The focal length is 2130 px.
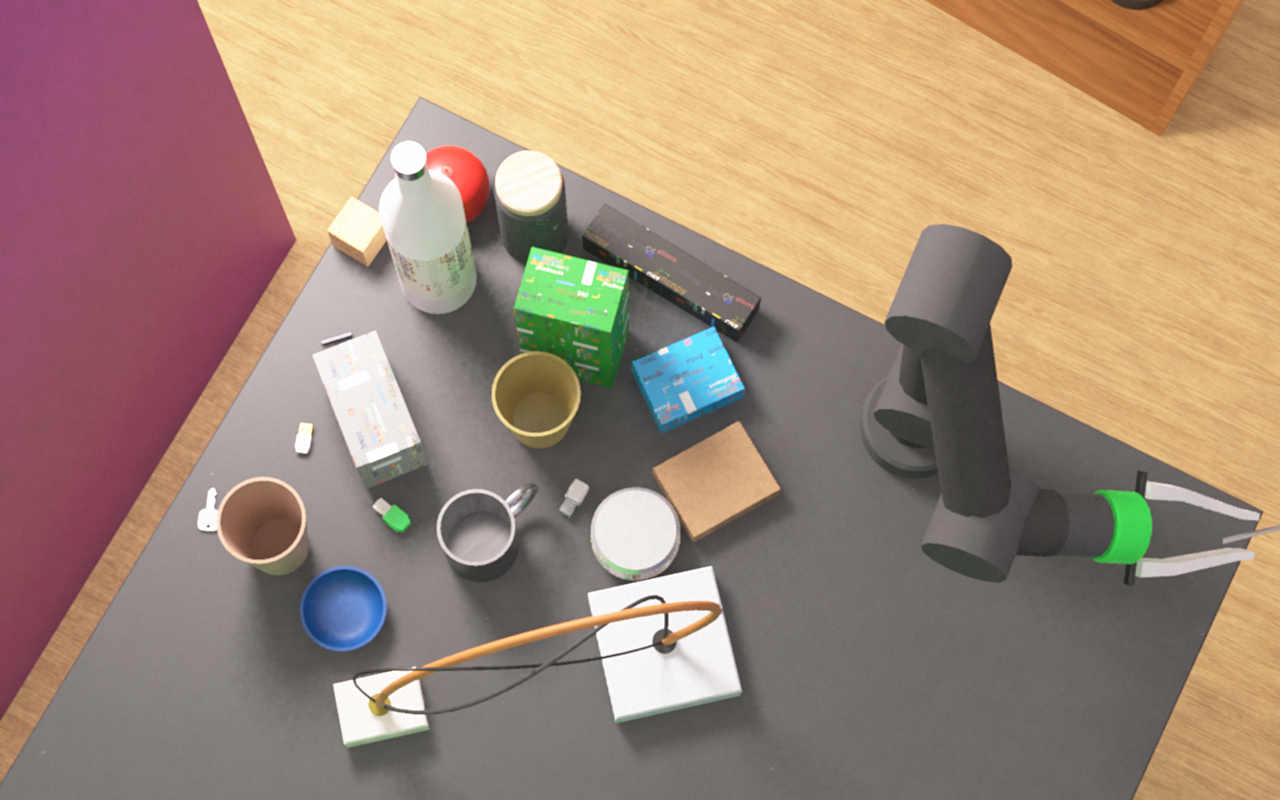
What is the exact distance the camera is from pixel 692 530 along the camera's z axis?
2037mm

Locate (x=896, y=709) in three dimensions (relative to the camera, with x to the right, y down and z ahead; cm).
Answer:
(24.2, 29.2, 201.0)

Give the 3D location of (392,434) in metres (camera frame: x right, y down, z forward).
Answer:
(-0.233, 0.032, 2.006)

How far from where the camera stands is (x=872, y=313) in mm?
2948

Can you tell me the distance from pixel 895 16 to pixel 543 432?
1.314 m

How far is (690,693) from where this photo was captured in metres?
1.985

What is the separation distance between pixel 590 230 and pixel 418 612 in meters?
0.412

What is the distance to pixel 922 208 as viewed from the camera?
2.994 meters

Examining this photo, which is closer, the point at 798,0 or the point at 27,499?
the point at 27,499

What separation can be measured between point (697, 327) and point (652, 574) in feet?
0.849

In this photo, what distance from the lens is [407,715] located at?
1.981 metres

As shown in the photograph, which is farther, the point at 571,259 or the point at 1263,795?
the point at 1263,795

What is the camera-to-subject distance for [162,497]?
286.8 centimetres

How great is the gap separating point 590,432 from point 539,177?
0.258 m

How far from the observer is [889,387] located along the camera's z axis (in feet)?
6.379

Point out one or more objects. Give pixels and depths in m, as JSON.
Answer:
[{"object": "mug", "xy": [482, 532], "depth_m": 2.054}]

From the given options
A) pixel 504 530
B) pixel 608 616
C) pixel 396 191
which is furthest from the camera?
pixel 504 530

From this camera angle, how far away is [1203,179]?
9.871 ft
